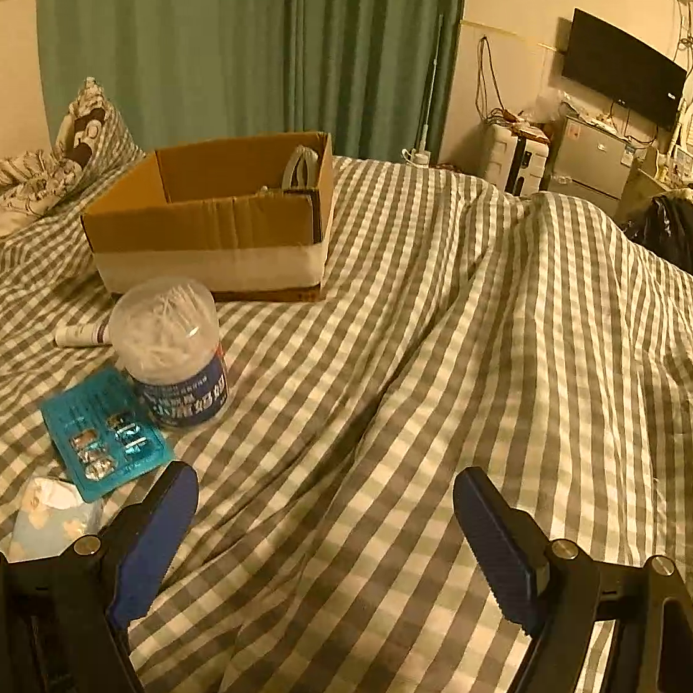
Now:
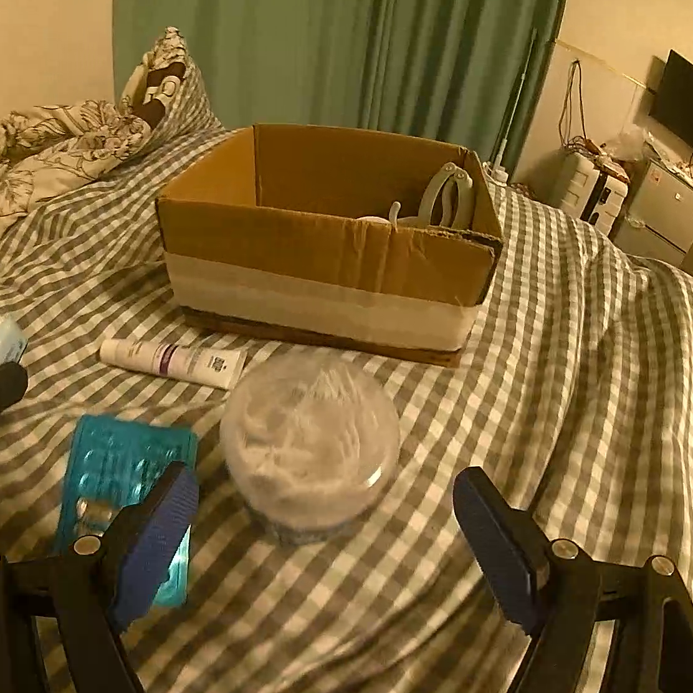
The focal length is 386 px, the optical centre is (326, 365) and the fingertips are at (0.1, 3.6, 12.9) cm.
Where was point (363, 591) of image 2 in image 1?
[235, 457]
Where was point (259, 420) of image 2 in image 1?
[136, 327]
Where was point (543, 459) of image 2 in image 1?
[394, 351]
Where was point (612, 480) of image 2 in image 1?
[470, 361]
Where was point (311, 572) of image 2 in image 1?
[195, 446]
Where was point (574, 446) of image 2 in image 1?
[427, 338]
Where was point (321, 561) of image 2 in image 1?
[203, 438]
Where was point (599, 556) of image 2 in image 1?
[453, 419]
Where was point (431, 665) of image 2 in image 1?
[300, 519]
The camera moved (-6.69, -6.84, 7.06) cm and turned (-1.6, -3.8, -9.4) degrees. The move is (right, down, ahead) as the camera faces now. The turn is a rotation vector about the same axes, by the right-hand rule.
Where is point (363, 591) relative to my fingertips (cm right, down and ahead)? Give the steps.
Same point in image 1: (235, 457)
Lens distortion: too large to triangulate
Depth by eye ≈ 16.5 cm
Right of the camera ≈ 1.8 cm
Down from the camera ≈ 11.1 cm
From the fingertips = (right, down, depth) - fingertips = (1.8, 11.1, 16.5) - (0.1, 3.6, 12.9) = (1.7, 7.5, 3.6) cm
If I closed now, would that point be between the fingertips? no
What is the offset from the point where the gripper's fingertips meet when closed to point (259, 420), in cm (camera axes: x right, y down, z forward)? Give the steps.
Same point in image 1: (136, 327)
Lens distortion: too large to triangulate
Depth by eye ≈ 12.8 cm
Right of the camera = (x - centre x) · depth / focal length = (259 - 326) · 12.8 / 386 = -2.2 cm
Down from the camera = (y - centre y) · depth / focal length = (420 - 365) · 12.8 / 386 = 1.8 cm
From the fingertips = (right, down, depth) - fingertips = (-2.2, 1.8, 12.8) - (0.1, 3.6, 12.9) = (-2.3, -1.8, -0.1) cm
If I closed now, would that point be between the fingertips? maybe
